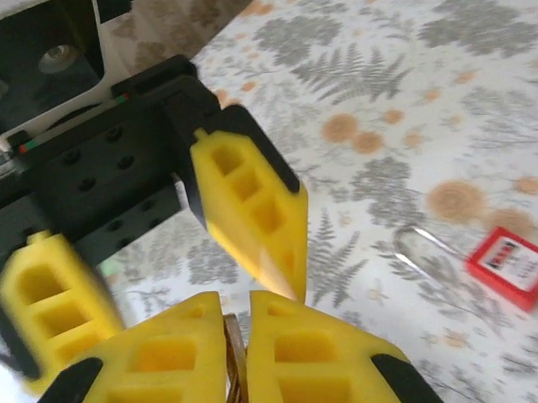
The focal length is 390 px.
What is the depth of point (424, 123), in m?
0.384
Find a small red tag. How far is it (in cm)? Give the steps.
Pixel: (508, 263)
Endpoints: (496, 290), (528, 242)
Size in the image = √((528 − 496)² + (290 − 242)²) = 58 px
Physical size ≈ 4.0 cm
Depth = focal length × physical size ÷ size in the image = 390 × 4.0 ÷ 58 = 26.9 cm
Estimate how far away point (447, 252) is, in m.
0.306
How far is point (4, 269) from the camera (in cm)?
11.2
